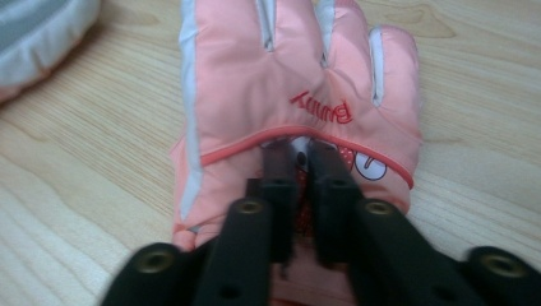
> depth of the point at <79, 168>
I need it in centimetres. Number only.
13.7
> Where along the depth axis is the point at <100, 213>, counting from the camera in centimetres? Number only.
12.7
> Please report the distance between the lens and the point at <459, 115>. I need it in centimetres. Number only.
13.1
> Is the point at <112, 89> nearer the camera than the point at <480, 194> is?
No.
> how far the point at <100, 213> from the point at <54, 115>
I need it in centimetres. Number only.
6.8
> If I drew a straight line from the point at <459, 115> to the point at <480, 194>, how long would it be in centimetres? Number only.
3.8
> Find the depth of the point at <426, 23>. I need it in centimetres. Number only.
15.5
